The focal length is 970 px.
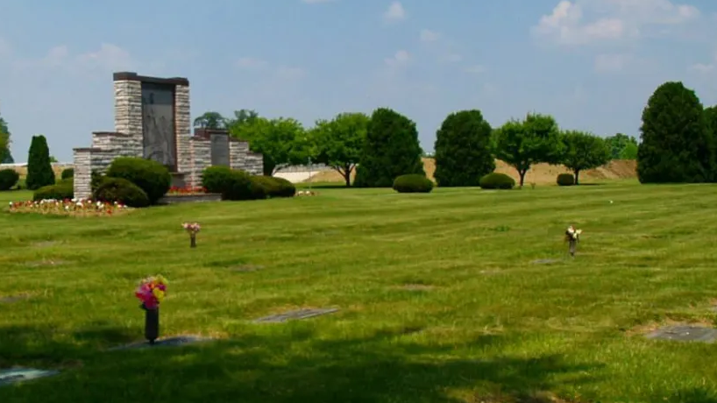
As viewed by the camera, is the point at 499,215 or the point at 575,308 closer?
the point at 575,308

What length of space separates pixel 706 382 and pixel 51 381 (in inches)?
207

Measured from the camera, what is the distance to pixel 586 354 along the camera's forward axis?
30.7 ft

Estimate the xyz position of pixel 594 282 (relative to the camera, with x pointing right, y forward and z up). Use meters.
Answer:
(3.44, 15.01, -1.20)

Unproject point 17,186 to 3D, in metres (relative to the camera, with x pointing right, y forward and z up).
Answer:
(-26.15, 72.21, 1.15)

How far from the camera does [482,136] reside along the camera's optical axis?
70643 millimetres

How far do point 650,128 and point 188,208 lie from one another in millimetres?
44161

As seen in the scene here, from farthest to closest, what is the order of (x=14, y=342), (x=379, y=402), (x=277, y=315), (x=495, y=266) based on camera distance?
1. (x=495, y=266)
2. (x=277, y=315)
3. (x=14, y=342)
4. (x=379, y=402)

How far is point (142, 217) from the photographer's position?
97.5 ft

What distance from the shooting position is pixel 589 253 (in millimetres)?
20068

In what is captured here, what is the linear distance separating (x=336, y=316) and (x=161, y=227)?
15.4 metres

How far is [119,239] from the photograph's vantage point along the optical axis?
22338 mm

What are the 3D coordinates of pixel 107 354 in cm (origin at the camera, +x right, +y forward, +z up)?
(-235, 892, -144)

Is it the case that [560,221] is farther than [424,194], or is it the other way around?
[424,194]

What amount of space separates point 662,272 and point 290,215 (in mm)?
16002

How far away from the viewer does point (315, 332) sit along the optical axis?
33.4 feet

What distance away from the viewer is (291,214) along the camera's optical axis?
31911mm

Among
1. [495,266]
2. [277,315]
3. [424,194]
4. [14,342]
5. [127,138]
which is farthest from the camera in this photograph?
[424,194]

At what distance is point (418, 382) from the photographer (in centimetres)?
788

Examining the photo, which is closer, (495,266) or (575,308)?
(575,308)

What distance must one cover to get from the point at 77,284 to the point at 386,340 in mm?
5881

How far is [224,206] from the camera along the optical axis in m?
36.0

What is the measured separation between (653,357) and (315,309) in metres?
4.15
